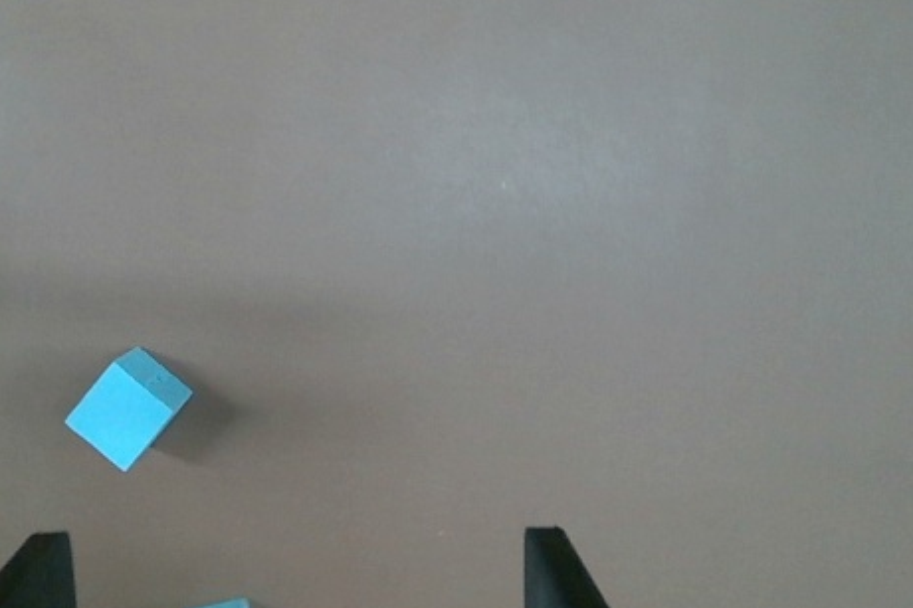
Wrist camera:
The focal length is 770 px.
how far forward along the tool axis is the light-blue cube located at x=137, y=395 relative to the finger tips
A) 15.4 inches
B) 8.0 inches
A) 15.4 inches
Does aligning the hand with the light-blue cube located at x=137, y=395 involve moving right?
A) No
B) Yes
A) No
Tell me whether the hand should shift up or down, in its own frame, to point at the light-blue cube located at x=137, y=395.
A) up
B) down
B) down
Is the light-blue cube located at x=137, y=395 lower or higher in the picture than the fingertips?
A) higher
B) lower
A) higher
